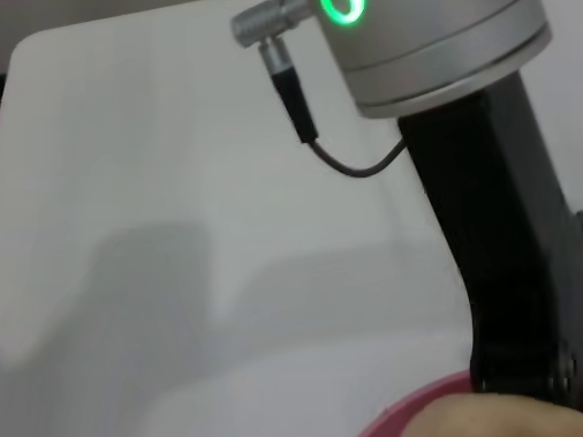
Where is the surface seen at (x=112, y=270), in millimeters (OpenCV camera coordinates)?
(-123, 36, 478)

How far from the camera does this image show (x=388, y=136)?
0.520 meters

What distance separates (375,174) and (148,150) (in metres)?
0.181

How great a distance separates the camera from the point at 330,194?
0.492 metres

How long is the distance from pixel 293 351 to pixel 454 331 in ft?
0.313

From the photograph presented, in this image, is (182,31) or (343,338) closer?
(343,338)

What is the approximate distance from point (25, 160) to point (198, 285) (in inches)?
7.92

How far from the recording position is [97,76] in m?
0.615

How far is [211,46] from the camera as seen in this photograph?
24.44 inches

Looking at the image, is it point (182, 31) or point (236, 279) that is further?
point (182, 31)

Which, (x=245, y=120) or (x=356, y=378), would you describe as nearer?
(x=356, y=378)

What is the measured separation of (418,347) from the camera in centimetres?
40.6

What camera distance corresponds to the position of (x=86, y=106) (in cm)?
59.1

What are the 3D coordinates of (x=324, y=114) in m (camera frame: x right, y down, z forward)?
(0.026, -0.081, 0.541)

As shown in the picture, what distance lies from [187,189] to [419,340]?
20.8 cm

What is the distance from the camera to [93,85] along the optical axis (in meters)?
0.607

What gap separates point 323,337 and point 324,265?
0.052 metres

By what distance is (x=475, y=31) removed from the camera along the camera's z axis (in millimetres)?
234

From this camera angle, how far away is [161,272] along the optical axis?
471 mm

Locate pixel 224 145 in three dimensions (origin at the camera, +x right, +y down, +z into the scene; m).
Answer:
(-0.052, -0.056, 0.539)

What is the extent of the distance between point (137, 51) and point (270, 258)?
0.274 m
